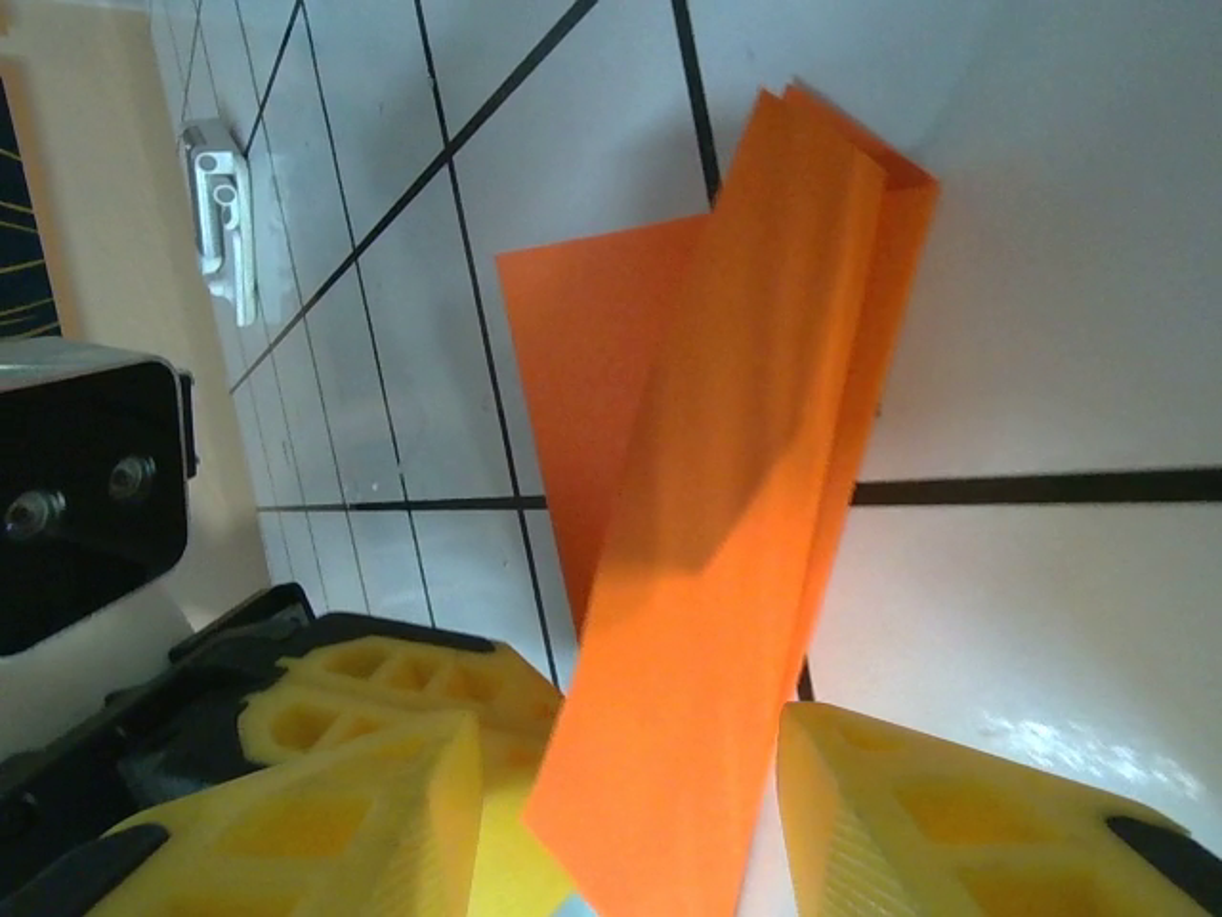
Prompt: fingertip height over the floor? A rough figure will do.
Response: approx. 0.05 m

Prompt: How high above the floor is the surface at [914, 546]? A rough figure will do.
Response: approx. 0.00 m

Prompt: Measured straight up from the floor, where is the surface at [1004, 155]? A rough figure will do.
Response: approx. 0.00 m

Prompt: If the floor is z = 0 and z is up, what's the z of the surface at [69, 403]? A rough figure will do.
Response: approx. 0.10 m

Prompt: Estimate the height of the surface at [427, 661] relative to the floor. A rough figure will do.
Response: approx. 0.05 m

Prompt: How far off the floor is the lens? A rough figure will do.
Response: approx. 0.09 m

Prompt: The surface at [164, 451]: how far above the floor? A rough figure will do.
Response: approx. 0.09 m

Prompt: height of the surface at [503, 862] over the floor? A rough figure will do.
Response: approx. 0.06 m

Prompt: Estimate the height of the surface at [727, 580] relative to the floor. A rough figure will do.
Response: approx. 0.02 m

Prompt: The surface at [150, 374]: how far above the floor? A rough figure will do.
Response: approx. 0.09 m

